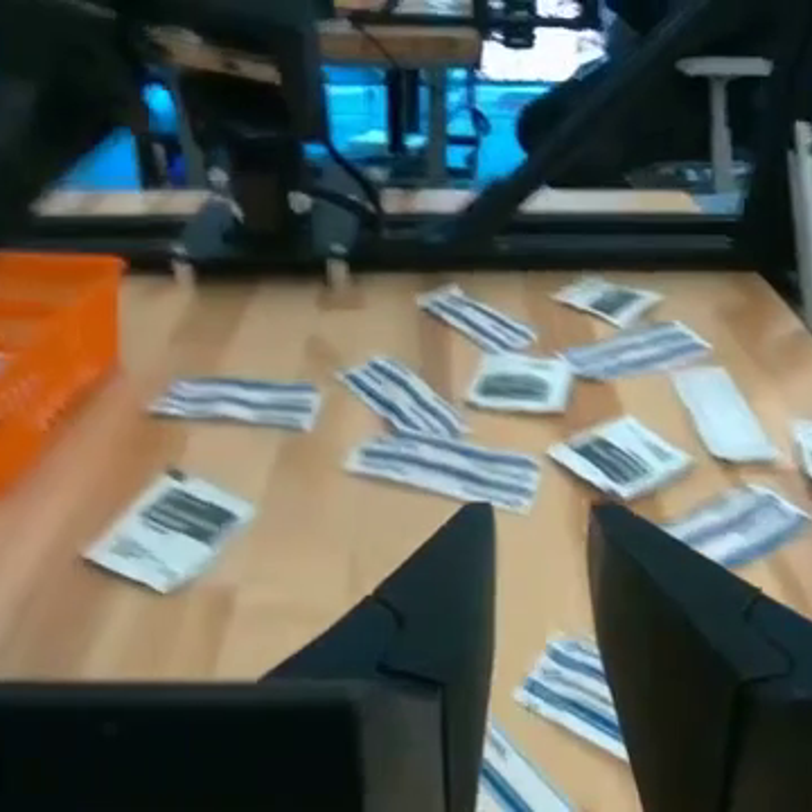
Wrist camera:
(1) In the picture, is moving to the orange tray near x=55, y=330 from the centre a move towards or away from the left edge?
Solution: towards
(2) If only the right half of the picture were kept, would the part of the orange tray near x=55, y=330 be cropped out?
Solution: yes
